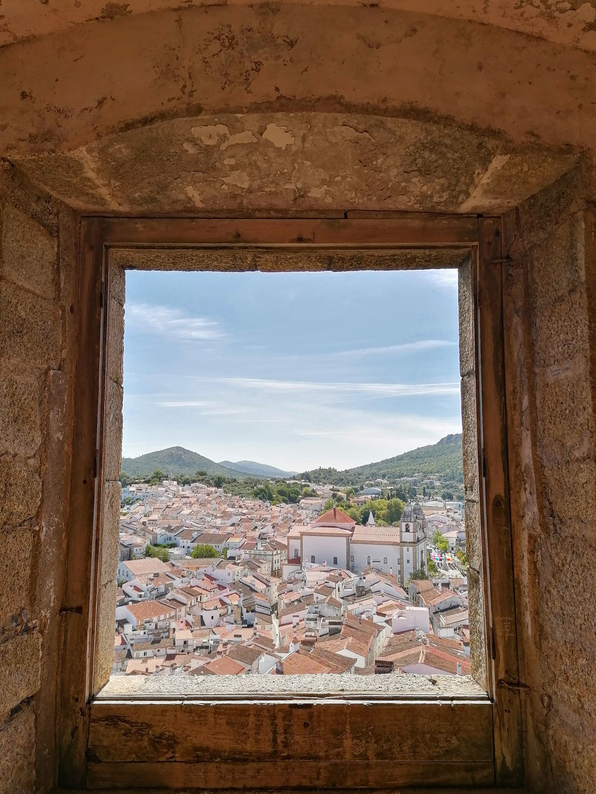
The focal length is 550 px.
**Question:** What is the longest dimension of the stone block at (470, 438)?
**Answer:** 0.37m

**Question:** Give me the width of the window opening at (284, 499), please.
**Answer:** 1.07m

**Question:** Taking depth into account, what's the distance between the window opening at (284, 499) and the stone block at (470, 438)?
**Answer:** 0.60m

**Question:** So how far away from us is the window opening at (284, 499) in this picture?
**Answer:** 1.74m

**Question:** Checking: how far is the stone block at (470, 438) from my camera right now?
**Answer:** 1.63m

